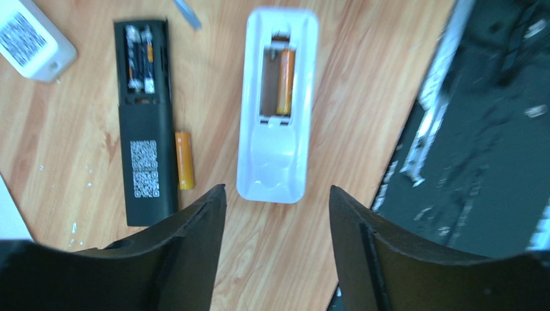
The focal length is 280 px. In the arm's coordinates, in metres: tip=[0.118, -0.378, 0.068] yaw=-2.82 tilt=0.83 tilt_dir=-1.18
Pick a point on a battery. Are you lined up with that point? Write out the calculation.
Battery: pixel (287, 53)
Spot straight below the gripper: (282, 179)
Error right in the image ~ 0.002 m
Error up in the image ~ 0.085 m
Image right, in the arm's axes = (cos(yaw), sin(yaw)) = (cos(-2.82), sin(-2.82)) = (-0.949, -0.316)
Image up, in the arm's axes = (-sin(yaw), cos(yaw)) = (0.316, -0.949)
Move = error right * image right + error up * image up = 0.002 * (-0.949, -0.316) + 0.085 * (0.316, -0.949) = (0.025, -0.081) m
Target = tip + move = (0.118, -0.378) + (0.025, -0.081) = (0.143, -0.459) m
Distance to move = sqrt(0.025**2 + (-0.081)**2) = 0.085 m
Lined up (within 0.02 m)? 0.085 >= 0.02, so no
